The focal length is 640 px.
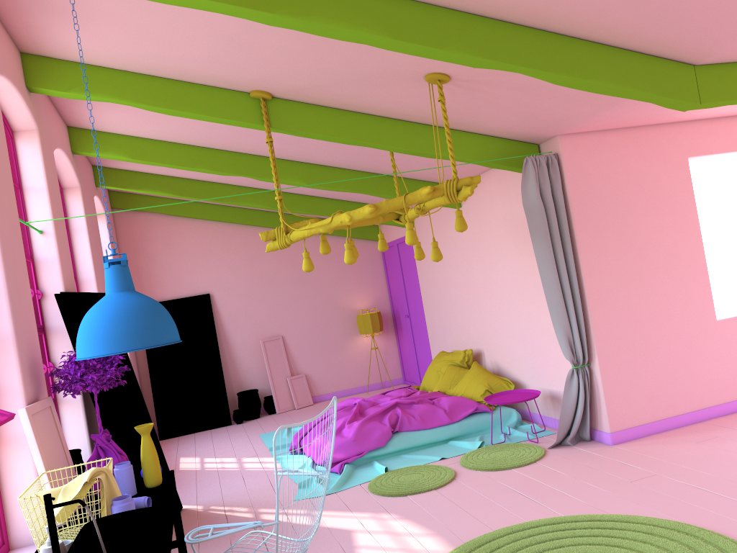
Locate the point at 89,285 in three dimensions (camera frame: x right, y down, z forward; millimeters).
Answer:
(-3178, 19, 7274)

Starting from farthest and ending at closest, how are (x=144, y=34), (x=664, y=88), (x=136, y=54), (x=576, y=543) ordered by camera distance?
(x=136, y=54), (x=144, y=34), (x=664, y=88), (x=576, y=543)

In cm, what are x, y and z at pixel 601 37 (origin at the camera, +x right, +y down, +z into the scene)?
(149, -157, 407)

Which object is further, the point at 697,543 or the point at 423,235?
the point at 423,235

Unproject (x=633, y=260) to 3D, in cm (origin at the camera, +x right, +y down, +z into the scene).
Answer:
(254, -23, 611)

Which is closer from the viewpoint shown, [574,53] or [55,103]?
[574,53]

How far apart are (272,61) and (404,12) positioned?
1430mm

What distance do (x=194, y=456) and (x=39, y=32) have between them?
18.5 feet

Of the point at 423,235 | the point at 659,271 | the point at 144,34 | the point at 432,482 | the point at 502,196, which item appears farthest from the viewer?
the point at 423,235

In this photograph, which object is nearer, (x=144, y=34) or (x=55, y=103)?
(x=144, y=34)

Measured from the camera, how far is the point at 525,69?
4.00 meters

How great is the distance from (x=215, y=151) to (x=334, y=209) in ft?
8.49

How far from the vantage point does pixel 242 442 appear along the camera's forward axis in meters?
8.92

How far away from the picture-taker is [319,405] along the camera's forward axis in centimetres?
1091

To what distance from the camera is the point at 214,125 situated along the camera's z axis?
21.5 ft

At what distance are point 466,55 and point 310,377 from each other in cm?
815

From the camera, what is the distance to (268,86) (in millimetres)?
5368

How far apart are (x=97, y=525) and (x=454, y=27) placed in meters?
3.27

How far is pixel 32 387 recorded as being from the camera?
3781 millimetres

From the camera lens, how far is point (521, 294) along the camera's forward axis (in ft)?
23.3

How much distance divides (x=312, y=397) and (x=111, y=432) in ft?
20.7

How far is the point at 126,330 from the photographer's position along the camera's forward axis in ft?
10.2

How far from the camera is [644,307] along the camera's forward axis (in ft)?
20.0
